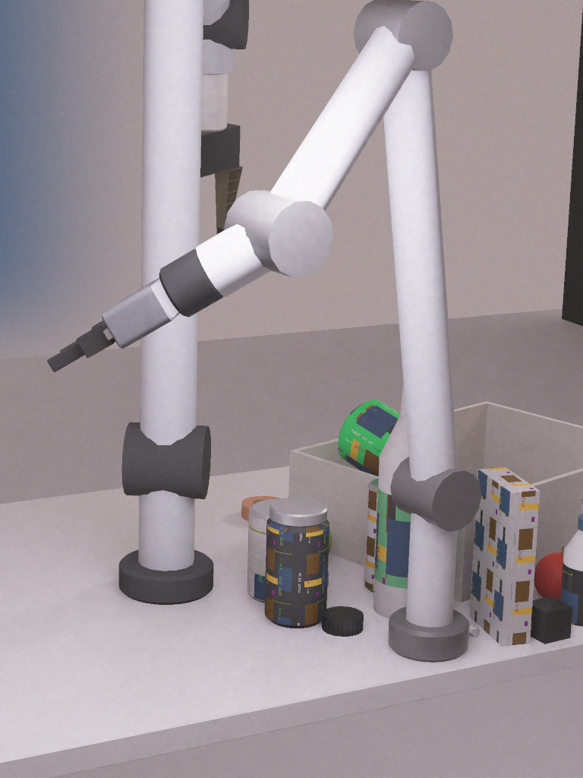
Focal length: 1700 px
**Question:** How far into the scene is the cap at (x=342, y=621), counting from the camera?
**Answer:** about 1.92 m

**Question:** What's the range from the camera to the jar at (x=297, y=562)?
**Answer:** about 1.92 m

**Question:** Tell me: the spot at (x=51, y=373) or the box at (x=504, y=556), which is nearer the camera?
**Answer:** the box at (x=504, y=556)

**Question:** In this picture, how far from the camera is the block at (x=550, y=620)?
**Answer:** about 1.91 m

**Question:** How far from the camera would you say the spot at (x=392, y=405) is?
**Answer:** about 6.13 m

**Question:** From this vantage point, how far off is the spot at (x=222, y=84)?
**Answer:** about 2.18 m

